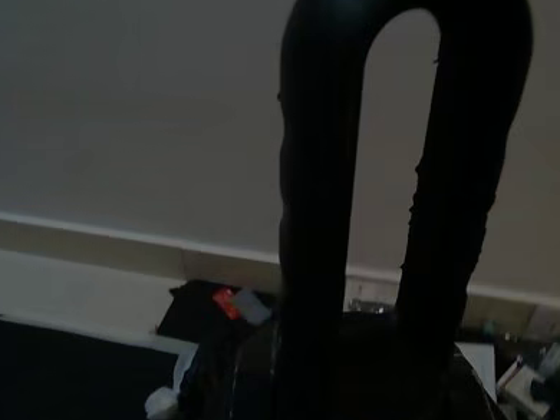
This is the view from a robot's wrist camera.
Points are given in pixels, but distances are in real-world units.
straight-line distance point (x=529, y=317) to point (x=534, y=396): 122 mm
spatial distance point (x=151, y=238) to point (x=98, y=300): 132 mm
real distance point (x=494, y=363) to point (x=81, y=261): 681 mm
